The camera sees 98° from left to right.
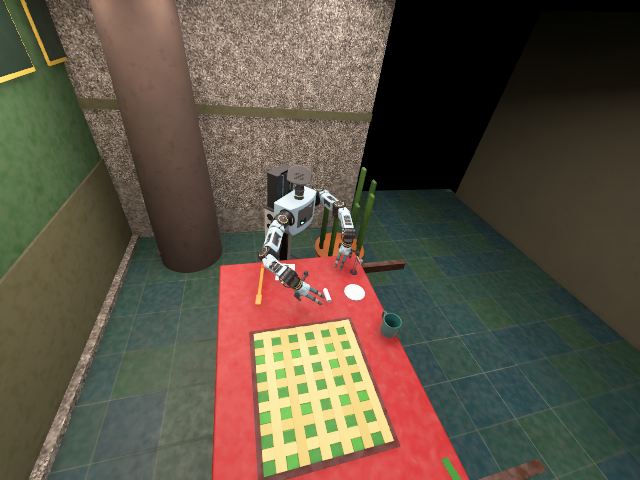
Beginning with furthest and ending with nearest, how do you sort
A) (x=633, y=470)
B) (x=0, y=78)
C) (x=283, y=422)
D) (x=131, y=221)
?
1. (x=131, y=221)
2. (x=633, y=470)
3. (x=0, y=78)
4. (x=283, y=422)

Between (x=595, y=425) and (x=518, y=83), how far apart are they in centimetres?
349.6

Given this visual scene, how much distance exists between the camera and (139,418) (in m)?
1.65

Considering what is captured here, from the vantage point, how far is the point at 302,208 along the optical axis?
1.82m

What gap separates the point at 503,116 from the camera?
3551 mm

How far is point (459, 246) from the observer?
3.38 m

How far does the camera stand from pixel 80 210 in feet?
6.40

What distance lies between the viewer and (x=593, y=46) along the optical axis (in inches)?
103.02

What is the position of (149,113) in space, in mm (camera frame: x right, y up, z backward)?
(-1072, 796, -1747)

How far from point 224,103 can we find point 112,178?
120.1 centimetres

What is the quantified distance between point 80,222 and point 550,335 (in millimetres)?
3889

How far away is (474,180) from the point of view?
4062 millimetres

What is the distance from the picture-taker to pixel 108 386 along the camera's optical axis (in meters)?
1.77

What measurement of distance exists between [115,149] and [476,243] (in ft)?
12.84

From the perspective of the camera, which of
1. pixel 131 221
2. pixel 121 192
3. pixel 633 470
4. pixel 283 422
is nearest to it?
pixel 283 422

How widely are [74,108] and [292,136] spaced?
1617 millimetres

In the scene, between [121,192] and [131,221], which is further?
[131,221]

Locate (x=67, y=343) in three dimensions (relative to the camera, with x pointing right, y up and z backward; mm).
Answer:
(-1562, -640, -1717)

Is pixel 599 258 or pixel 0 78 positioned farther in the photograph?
pixel 599 258

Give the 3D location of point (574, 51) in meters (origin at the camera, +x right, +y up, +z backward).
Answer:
(2.534, 1.877, -2.765)

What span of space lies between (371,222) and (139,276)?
2582 mm

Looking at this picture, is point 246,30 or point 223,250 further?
point 223,250

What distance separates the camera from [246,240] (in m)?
3.02
